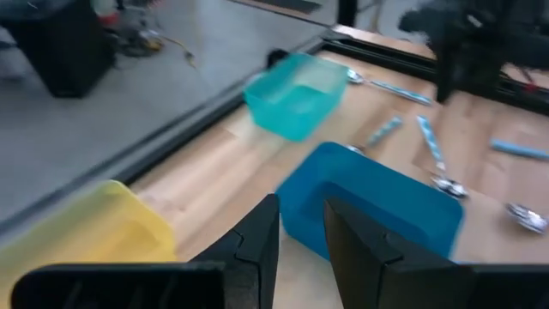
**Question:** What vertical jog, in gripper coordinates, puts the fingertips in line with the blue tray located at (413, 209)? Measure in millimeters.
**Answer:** Move 124mm down.

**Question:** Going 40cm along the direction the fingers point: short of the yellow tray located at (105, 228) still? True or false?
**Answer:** false

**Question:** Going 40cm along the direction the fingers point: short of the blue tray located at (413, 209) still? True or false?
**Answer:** false

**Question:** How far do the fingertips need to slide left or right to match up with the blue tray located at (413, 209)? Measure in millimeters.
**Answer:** 160mm right, approximately.

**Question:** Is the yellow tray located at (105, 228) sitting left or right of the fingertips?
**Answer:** Pretty sure it's left.

